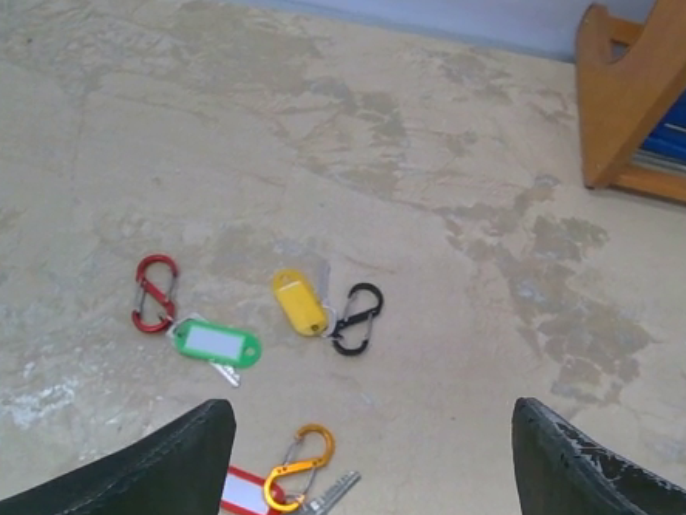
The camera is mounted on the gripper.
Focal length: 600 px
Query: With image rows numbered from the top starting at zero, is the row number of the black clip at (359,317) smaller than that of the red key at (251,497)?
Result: yes
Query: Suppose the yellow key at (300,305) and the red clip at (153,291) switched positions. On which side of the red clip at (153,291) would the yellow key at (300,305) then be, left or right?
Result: left
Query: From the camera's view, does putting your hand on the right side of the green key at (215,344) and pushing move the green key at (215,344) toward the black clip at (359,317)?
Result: no
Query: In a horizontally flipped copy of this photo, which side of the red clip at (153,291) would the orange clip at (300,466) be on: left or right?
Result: left
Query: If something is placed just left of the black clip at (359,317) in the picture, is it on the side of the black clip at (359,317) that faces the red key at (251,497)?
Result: yes
